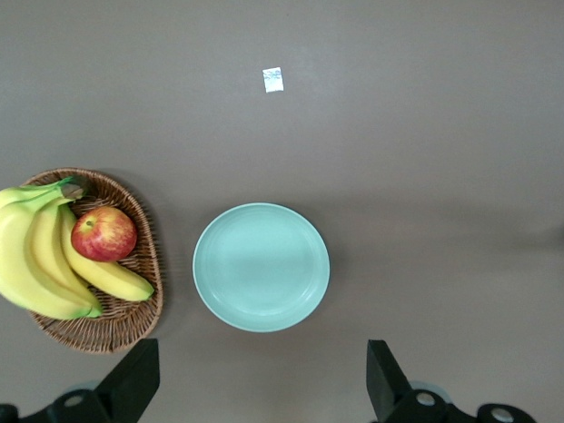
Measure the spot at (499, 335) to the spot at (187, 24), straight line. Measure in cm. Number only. 65.3
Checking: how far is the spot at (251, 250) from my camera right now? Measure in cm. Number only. 52.5
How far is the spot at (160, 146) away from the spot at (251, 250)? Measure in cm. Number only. 19.8
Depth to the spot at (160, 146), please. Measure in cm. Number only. 49.7
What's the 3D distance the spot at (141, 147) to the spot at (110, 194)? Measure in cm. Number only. 7.9
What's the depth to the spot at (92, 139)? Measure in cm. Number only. 49.6
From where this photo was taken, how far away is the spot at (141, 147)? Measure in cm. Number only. 49.7
